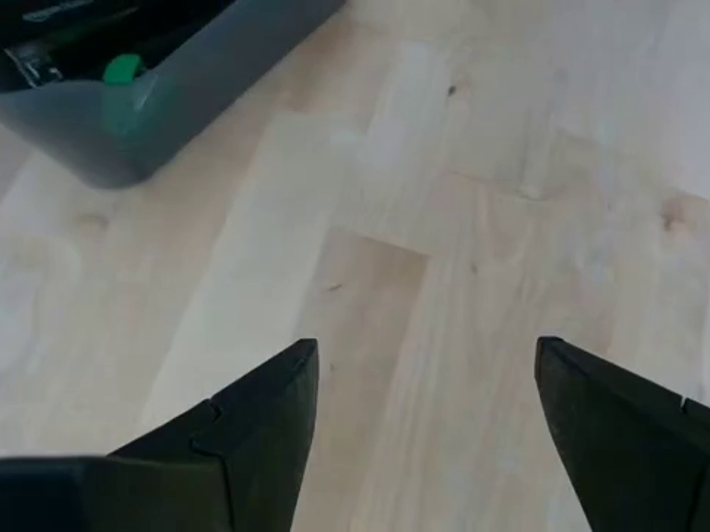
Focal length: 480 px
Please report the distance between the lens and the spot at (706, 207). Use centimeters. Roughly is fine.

24 cm

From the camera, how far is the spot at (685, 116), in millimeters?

251 mm

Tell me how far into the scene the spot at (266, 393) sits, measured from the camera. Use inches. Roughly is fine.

3 in

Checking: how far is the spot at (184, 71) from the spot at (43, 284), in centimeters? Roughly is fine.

11 cm

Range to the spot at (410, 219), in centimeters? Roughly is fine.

23 cm

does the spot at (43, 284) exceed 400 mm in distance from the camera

no

